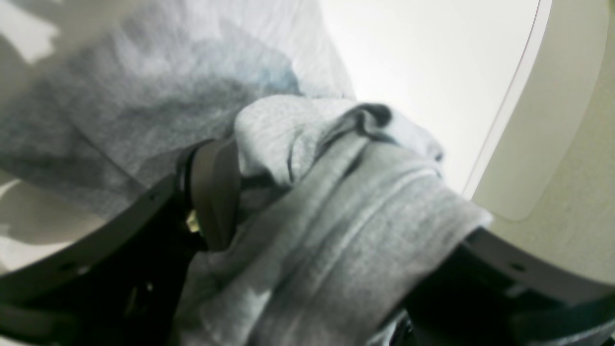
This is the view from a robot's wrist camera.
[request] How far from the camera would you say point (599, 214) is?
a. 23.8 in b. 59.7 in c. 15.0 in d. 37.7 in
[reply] c. 15.0 in
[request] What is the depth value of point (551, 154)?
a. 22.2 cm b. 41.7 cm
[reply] b. 41.7 cm
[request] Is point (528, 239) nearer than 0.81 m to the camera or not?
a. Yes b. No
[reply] a. Yes
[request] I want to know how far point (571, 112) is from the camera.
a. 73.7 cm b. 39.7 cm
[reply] b. 39.7 cm
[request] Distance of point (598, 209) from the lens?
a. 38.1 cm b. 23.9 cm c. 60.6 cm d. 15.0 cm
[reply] a. 38.1 cm
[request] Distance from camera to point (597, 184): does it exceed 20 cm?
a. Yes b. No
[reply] a. Yes
